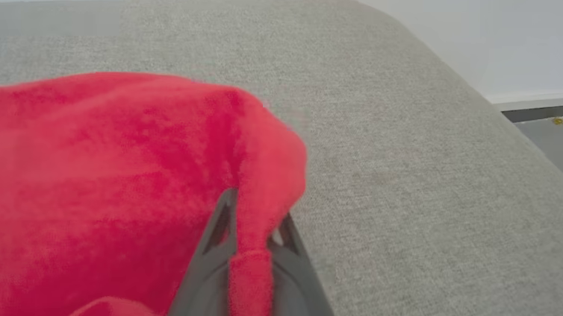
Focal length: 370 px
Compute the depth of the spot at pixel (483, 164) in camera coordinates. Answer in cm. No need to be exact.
~22 centimeters
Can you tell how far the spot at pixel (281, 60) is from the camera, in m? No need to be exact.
~0.27 meters
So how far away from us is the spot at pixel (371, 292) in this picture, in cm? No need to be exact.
~14 centimeters
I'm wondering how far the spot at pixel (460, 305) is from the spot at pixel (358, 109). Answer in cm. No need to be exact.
~13 centimeters
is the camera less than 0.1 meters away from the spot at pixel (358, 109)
No
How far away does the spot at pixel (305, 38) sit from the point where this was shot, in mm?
~311 millimeters
